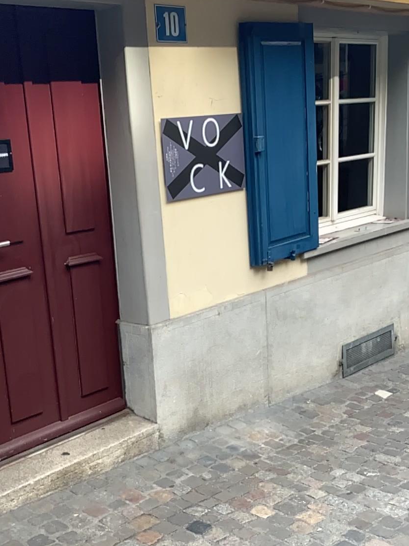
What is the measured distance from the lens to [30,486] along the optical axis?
10.8 feet

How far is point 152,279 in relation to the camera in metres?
3.79

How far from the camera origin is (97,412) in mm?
3886

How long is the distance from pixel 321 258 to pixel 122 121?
5.53 ft

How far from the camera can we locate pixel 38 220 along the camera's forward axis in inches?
139

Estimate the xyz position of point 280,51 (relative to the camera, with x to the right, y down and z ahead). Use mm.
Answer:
(410, -1179, 4318)

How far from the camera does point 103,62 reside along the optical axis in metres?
3.70

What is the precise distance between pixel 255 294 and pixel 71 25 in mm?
1701

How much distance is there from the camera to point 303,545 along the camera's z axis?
294 cm

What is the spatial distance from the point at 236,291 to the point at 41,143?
4.44 feet

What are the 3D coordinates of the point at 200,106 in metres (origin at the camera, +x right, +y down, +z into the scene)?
(-0.02, -0.81, 3.95)

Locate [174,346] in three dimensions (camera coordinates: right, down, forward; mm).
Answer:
(-151, 367, 3908)

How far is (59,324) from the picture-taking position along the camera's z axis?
12.1ft

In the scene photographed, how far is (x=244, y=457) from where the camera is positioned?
12.4ft

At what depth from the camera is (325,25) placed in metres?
4.94
